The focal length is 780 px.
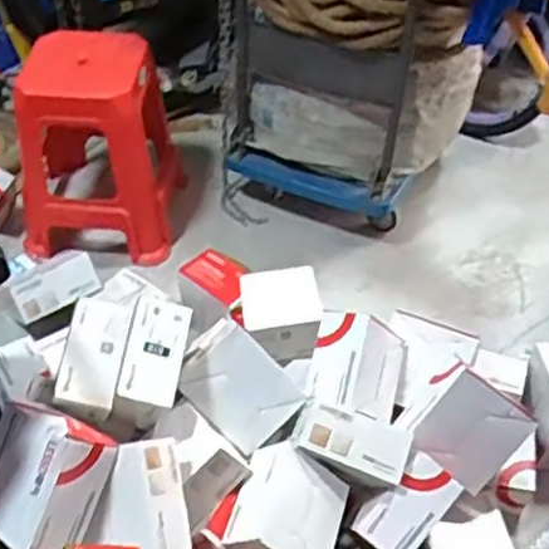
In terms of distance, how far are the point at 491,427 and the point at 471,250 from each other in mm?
918

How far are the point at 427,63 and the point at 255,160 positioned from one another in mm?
544

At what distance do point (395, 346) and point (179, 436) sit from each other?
46.7 cm

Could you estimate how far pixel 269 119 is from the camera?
7.313 ft

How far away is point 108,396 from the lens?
124.9 cm

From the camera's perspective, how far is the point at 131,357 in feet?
4.295

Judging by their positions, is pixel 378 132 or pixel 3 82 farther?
pixel 3 82

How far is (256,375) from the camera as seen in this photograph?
4.717ft

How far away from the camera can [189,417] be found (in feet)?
4.601

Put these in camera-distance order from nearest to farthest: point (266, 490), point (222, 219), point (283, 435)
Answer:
1. point (266, 490)
2. point (283, 435)
3. point (222, 219)

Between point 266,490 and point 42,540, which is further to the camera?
point 266,490

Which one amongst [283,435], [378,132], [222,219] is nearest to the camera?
[283,435]

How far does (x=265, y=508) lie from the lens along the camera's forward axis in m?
1.305

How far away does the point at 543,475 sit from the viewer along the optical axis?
1.728 metres

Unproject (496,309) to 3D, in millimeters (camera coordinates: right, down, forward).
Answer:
(594, 100, 2163)

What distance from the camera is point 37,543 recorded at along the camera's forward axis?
111.0cm

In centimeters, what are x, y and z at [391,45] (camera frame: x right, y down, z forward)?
(27.1, -53.6, 195.0)

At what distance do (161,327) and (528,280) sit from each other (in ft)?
4.048

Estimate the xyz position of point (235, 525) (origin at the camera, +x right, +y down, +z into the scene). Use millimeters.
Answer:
(-66, 433, 1308)

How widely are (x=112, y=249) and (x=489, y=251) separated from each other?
1.089m

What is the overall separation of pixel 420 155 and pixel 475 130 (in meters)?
0.580

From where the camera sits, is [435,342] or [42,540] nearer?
[42,540]

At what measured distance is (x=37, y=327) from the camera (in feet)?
6.361
